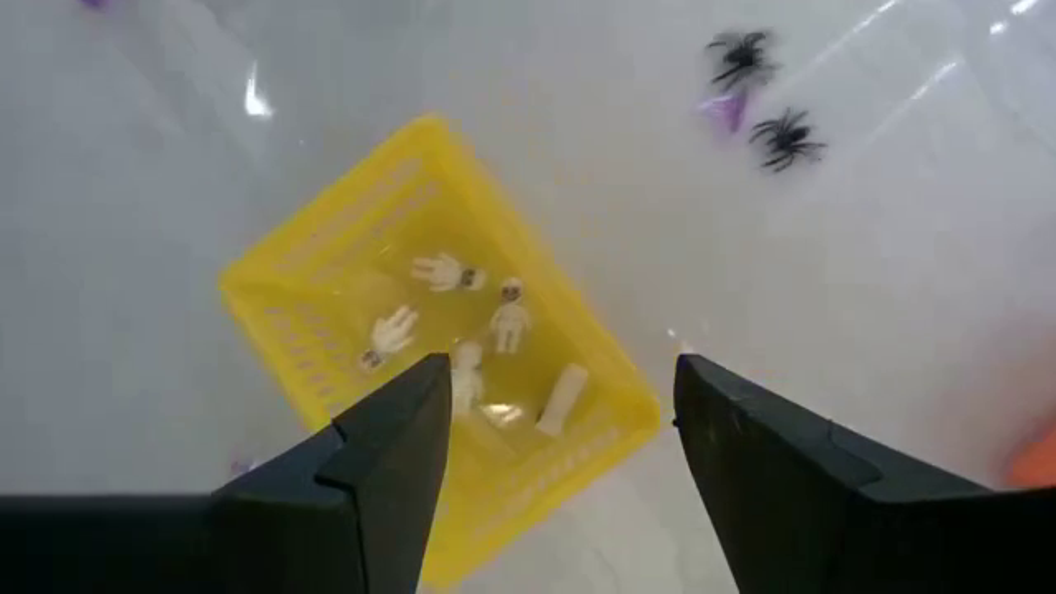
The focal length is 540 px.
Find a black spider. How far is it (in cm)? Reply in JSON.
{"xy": [746, 60], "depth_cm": 25.7}
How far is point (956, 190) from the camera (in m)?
0.25
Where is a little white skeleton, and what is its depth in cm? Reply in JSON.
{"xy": [441, 269], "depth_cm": 25.0}
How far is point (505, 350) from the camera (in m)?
0.25
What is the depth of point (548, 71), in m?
0.27
